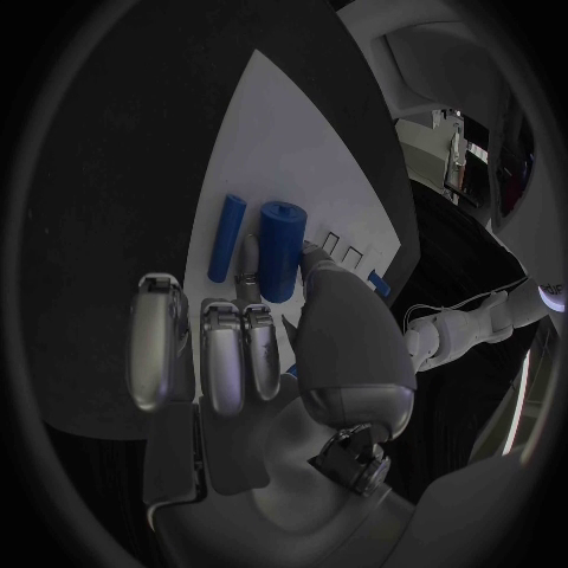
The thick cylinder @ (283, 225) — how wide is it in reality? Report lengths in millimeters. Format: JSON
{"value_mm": 31}
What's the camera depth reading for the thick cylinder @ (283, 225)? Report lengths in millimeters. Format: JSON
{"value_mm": 105}
